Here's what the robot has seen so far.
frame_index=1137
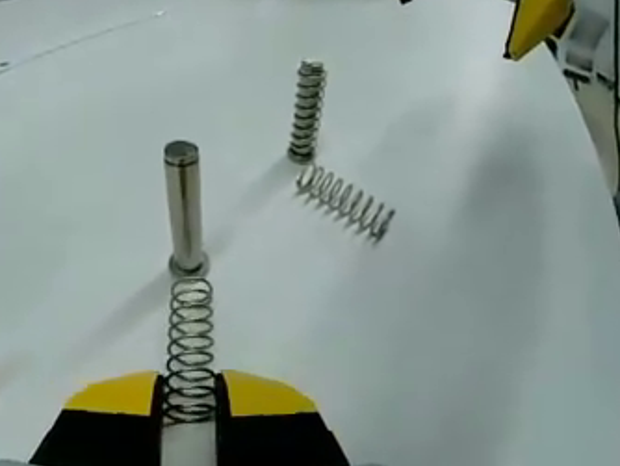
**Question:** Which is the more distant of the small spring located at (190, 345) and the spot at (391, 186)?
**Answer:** I think the spot at (391, 186).

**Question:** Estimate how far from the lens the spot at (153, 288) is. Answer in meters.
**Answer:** The spot at (153, 288) sits about 0.147 m away.

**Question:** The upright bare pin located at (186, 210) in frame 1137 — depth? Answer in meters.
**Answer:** That's 0.130 m.

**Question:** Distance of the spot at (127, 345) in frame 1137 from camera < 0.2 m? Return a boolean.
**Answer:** True

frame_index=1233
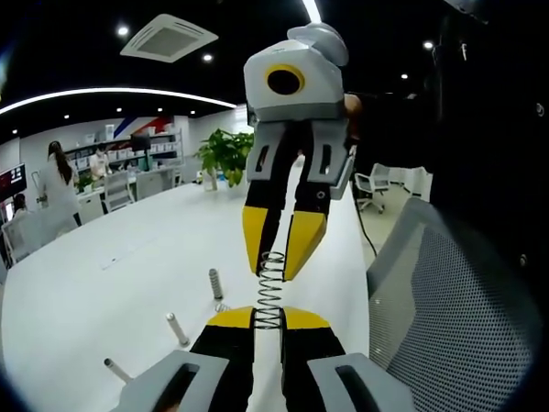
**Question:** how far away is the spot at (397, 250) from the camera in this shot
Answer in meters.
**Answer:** The depth is 0.280 m.

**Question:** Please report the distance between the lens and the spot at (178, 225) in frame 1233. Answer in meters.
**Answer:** Somewhere near 0.603 m.

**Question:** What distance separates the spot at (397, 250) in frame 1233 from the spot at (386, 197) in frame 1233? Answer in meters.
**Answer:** Best guess: 4.240 m.

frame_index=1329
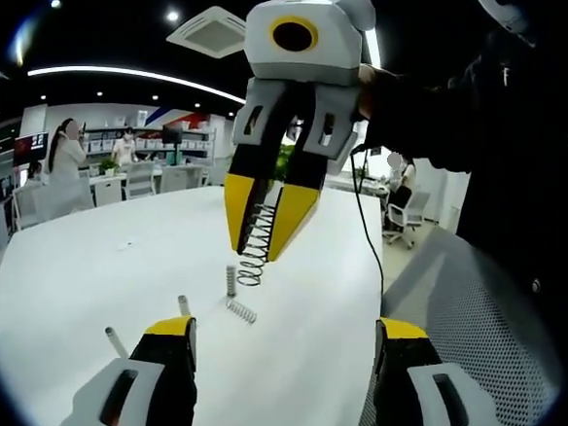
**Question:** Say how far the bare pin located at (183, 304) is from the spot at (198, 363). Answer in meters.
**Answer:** That's roughly 0.074 m.

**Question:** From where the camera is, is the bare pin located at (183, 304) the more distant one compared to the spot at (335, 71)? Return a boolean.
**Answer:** True

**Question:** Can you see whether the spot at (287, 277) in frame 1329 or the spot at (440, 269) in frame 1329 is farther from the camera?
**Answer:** I'd go with the spot at (287, 277) in frame 1329.

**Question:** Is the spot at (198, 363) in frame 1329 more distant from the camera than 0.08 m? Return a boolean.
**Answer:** True

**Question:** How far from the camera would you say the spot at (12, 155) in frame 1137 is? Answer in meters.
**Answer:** It's roughly 0.192 m from the lens.

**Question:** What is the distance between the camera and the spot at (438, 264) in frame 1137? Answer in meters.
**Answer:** It's 0.182 m away.

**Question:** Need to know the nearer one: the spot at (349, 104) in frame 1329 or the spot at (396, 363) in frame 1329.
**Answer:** Looks like the spot at (396, 363) in frame 1329.

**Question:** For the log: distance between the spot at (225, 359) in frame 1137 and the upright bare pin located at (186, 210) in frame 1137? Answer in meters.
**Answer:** They're about 0.054 m apart.

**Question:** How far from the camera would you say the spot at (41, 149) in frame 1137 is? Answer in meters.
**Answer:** The depth is 0.200 m.

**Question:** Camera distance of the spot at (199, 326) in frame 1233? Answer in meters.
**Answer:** It's 0.225 m away.

